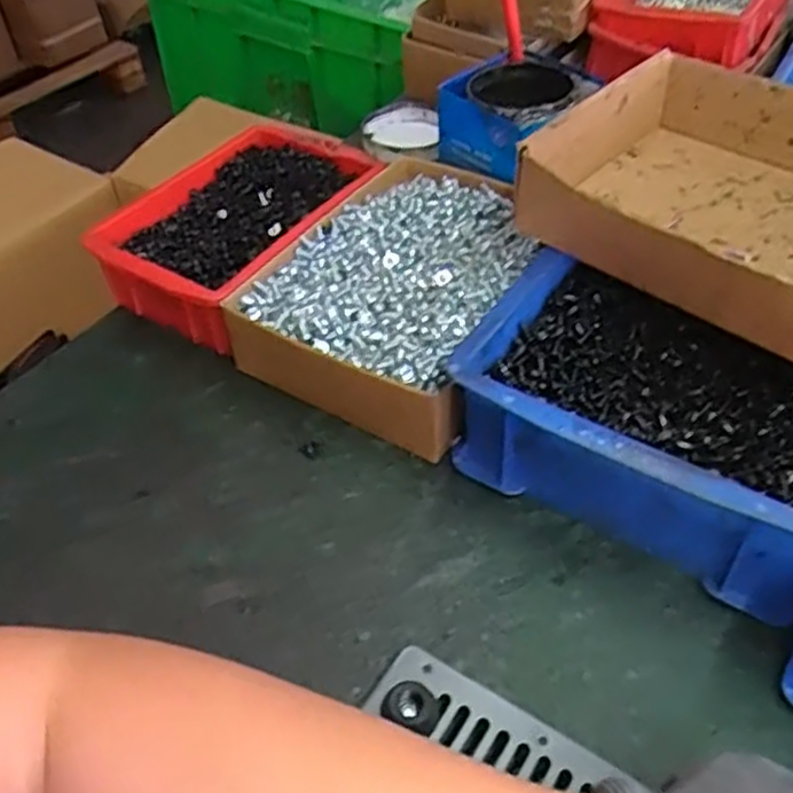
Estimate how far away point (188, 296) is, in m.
0.573
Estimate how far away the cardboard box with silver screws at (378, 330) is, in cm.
54.4
